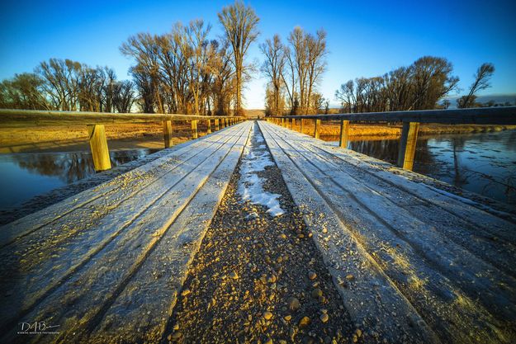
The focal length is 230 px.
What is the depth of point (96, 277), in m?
1.48
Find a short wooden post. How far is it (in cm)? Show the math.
Position in the image: (408, 145)
Opposite edges: (404, 168), (411, 122)
Apparent size = sqrt((411 - 404)**2 + (168 - 122)**2) = 47 px
Real size ~ 65.0 cm
Distance from the camera = focal length * real size / apparent size = 230 * 65.0 / 47 = 318.1 cm
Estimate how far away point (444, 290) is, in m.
1.41
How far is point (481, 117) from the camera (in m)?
2.29
